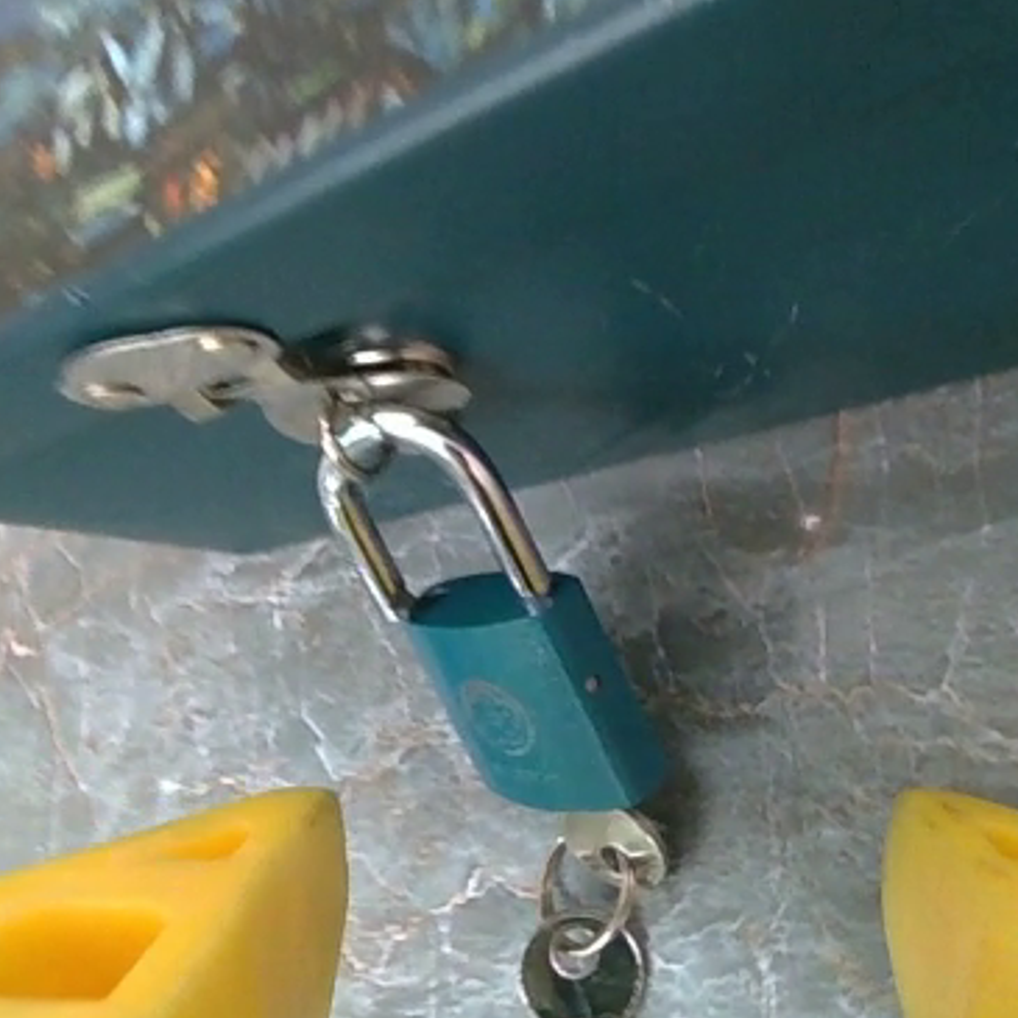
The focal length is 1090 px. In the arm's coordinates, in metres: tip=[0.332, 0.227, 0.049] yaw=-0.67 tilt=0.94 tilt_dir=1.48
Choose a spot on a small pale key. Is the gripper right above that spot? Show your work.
Small pale key: pixel (623, 843)
Where the gripper would land: (794, 824)
Offset right in the image ≈ -0.020 m
Offset up in the image ≈ -0.003 m
Image right, in the arm's axes = (cos(yaw), sin(yaw)) = (cos(-0.67), sin(-0.67)) = (0.784, -0.621)
Image up, in the arm's axes = (-sin(yaw), cos(yaw)) = (0.621, 0.784)
Move = offset right * image right + offset up * image up = -0.020 * (0.784, -0.621) + (-0.003) * (0.621, 0.784) = (-0.018, 0.010) m
Goal = tip + move = (0.332, 0.227) + (-0.018, 0.010) = (0.314, 0.237) m
Distance to move = sqrt((-0.018)^2 + 0.010^2) = 0.021 m
Lined up (within 0.02 m)? 0.021 >= 0.02, so no
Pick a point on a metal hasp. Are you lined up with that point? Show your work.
Metal hasp: pixel (241, 369)
Where the gripper would land: (794, 824)
Offset right in the image ≈ -0.017 m
Offset up in the image ≈ 0.038 m
Image right, in the arm's axes = (cos(yaw), sin(yaw)) = (cos(-0.67), sin(-0.67)) = (0.784, -0.621)
Image up, in the arm's axes = (-sin(yaw), cos(yaw)) = (0.621, 0.784)
Move = offset right * image right + offset up * image up = -0.017 * (0.784, -0.621) + 0.038 * (0.621, 0.784) = (0.010, 0.040) m
Goal = tip + move = (0.332, 0.227) + (0.010, 0.040) = (0.342, 0.267) m
Distance to move = sqrt(0.010^2 + 0.040^2) = 0.041 m
Lined up (within 0.02 m)? 0.041 >= 0.02, so no
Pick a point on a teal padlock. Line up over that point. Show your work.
Teal padlock: pixel (534, 690)
Where the gripper would land: (794, 824)
Offset right in the image ≈ -0.014 m
Offset up in the image ≈ 0.013 m
Image right, in the arm's axes = (cos(yaw), sin(yaw)) = (cos(-0.67), sin(-0.67)) = (0.784, -0.621)
Image up, in the arm's axes = (-sin(yaw), cos(yaw)) = (0.621, 0.784)
Move = offset right * image right + offset up * image up = -0.014 * (0.784, -0.621) + 0.013 * (0.621, 0.784) = (-0.003, 0.019) m
Goal = tip + move = (0.332, 0.227) + (-0.003, 0.019) = (0.329, 0.246) m
Distance to move = sqrt((-0.003)^2 + 0.019^2) = 0.019 m
Already lined up (within 0.02 m)? 0.019 < 0.02, so yes
